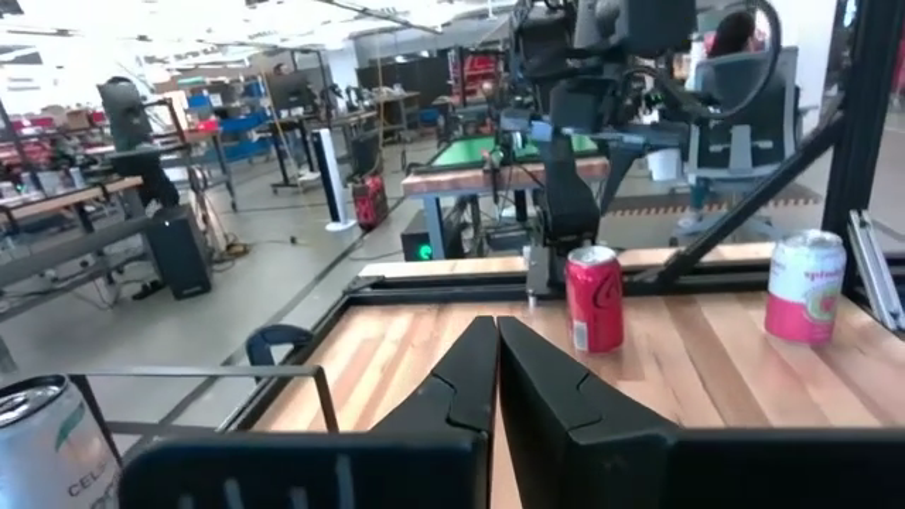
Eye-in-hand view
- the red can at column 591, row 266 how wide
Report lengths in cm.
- 6.2 cm
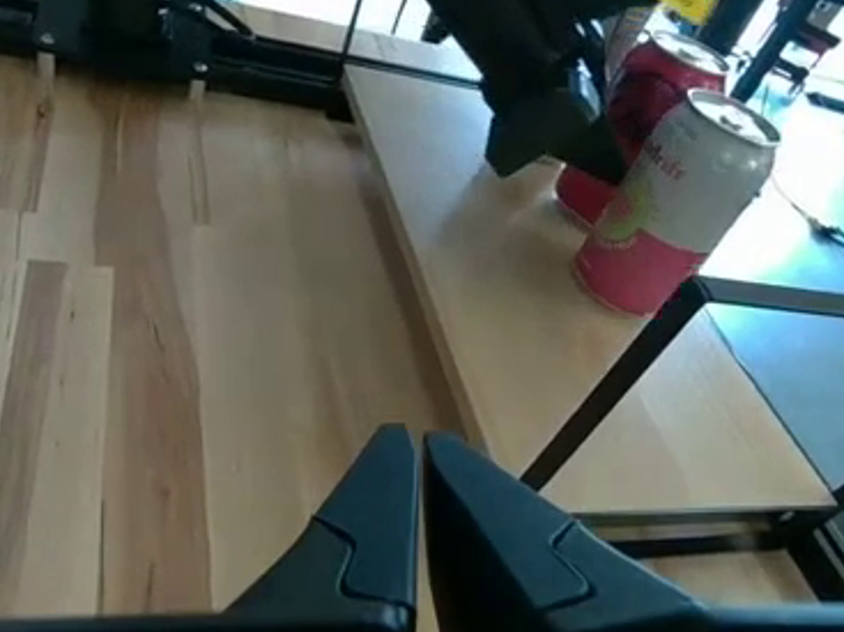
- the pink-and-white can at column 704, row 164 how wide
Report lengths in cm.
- 6.0 cm
